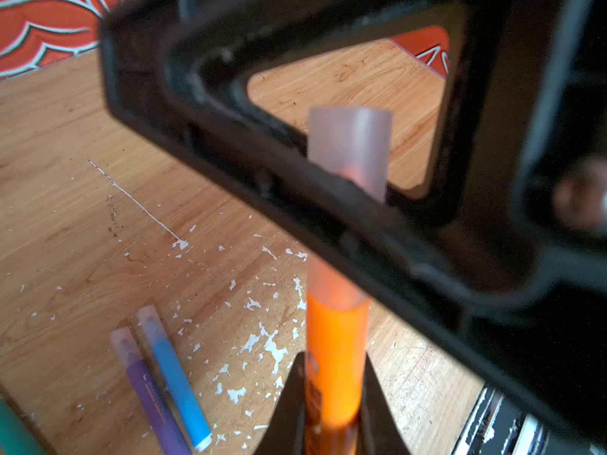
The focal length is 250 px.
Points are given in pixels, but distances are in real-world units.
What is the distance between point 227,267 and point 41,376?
178mm

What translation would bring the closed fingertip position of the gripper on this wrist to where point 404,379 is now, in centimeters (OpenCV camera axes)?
(10.1, 10.4, 17.4)

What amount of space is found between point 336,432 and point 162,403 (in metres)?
0.251

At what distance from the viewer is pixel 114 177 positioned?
350mm

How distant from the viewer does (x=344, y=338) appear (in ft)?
0.198

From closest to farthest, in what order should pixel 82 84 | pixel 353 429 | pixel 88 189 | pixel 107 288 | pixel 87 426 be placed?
pixel 353 429
pixel 87 426
pixel 107 288
pixel 88 189
pixel 82 84

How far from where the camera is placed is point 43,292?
0.955ft

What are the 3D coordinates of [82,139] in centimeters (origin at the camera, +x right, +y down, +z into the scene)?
(-29.5, -11.1, 37.0)

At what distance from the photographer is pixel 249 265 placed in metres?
0.312

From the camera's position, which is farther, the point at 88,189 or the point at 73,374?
the point at 88,189

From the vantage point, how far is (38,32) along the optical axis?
1.366 ft

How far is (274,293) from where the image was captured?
300mm

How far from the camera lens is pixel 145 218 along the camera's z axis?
32.9cm

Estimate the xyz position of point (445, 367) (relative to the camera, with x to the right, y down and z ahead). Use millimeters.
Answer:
(158, 146, 275)

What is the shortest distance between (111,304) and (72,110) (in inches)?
11.03

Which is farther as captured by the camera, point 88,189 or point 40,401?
point 88,189

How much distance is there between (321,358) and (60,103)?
0.517 metres

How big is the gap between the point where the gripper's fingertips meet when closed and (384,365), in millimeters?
217

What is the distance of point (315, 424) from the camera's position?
0.212ft

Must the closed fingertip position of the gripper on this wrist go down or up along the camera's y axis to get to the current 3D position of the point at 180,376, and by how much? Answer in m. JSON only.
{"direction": "down", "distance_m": 0.083}

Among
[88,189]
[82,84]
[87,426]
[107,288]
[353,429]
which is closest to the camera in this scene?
[353,429]

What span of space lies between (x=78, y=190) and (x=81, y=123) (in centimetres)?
10.8

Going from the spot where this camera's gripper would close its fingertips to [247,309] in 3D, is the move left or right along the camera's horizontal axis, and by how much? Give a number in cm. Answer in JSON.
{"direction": "left", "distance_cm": 6.8}

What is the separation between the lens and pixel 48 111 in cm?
38.7

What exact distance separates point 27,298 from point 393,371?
0.382 metres

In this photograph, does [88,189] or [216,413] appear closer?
[216,413]

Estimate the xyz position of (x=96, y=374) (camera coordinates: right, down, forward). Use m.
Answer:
(-0.192, 0.129, 0.264)
